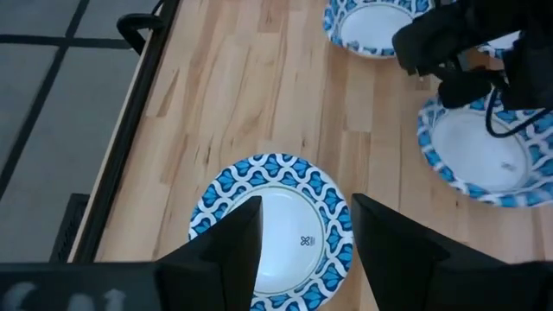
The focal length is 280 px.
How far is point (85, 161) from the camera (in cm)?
146.0
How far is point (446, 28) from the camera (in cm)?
30.0
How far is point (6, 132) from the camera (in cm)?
160.0
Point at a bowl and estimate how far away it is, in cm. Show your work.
Position in the image: (308, 236)
Endpoints: (225, 168), (333, 293)
Size in pixels = √((333 - 225)² + (293 - 168)²) = 165 px
Physical size ≈ 19.1 cm
Distance from the camera = focal length × physical size / size in pixels = 280 × 19.1 / 165 = 32.4 cm
